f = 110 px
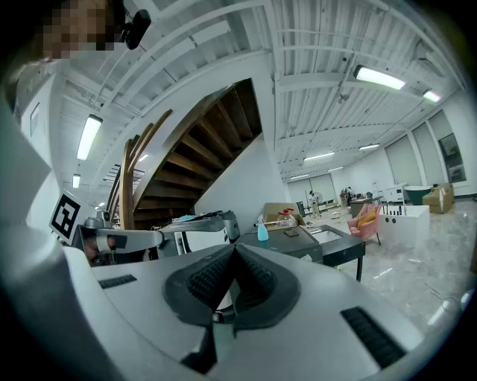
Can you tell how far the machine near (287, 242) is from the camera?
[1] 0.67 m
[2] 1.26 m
1
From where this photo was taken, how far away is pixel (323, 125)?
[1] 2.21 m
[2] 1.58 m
1
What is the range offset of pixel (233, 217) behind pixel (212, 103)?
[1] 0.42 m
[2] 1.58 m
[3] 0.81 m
3
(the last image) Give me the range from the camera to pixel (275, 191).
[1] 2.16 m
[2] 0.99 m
1
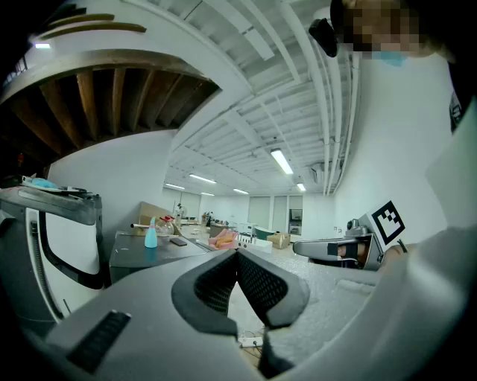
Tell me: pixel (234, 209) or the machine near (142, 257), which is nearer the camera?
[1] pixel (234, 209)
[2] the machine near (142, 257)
2
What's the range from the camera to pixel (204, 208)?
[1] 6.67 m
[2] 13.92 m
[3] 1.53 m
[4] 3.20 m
1
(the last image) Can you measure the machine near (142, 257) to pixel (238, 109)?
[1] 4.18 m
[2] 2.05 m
2
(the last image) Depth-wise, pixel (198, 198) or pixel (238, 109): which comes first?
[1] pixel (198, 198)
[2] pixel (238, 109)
2
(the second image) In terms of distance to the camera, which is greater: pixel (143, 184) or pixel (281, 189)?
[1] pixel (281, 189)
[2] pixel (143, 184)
1
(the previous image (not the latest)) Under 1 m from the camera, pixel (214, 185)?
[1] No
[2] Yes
1
